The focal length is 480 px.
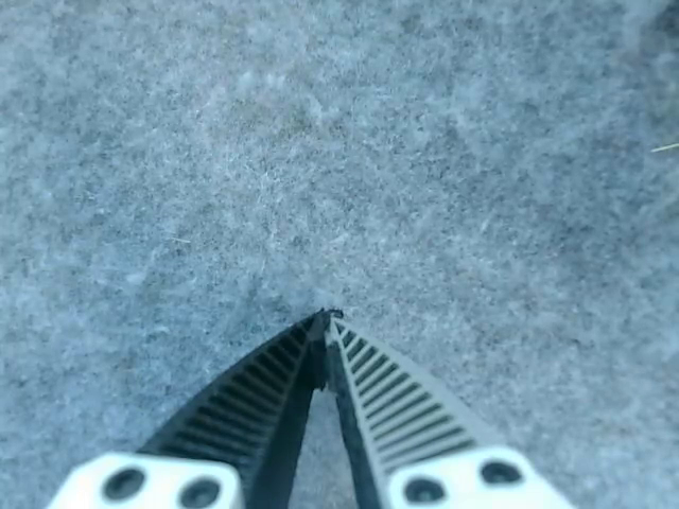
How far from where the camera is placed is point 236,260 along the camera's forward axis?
14.2 cm

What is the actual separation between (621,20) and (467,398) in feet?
0.361

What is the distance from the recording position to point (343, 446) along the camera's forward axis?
0.132 metres

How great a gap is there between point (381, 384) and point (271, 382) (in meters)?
0.024

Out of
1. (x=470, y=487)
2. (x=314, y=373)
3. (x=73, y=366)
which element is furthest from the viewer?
(x=73, y=366)

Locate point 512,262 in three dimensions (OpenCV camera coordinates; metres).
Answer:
(0.047, 0.002, 0.129)

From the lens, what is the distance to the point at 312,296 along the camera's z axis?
0.137 m

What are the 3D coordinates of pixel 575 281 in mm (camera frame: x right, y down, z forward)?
(62, 7, 126)

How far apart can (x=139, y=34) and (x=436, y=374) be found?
0.138 metres

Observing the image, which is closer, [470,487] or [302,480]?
[470,487]

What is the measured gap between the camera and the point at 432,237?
0.436 ft

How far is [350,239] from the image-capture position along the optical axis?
137 mm

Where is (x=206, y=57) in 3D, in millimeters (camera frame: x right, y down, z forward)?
(-41, -61, 148)

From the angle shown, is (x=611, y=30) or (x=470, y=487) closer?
(x=470, y=487)

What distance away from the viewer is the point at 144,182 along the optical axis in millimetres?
148

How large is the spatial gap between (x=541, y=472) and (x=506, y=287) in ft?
0.157

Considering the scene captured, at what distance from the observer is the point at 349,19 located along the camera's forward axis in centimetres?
14.2

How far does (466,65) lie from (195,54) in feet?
0.268

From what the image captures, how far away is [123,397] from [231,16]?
0.120m

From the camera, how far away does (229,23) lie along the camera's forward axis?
148 mm

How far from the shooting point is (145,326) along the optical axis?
0.475 ft

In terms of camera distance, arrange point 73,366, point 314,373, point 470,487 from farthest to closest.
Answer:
point 73,366 → point 314,373 → point 470,487
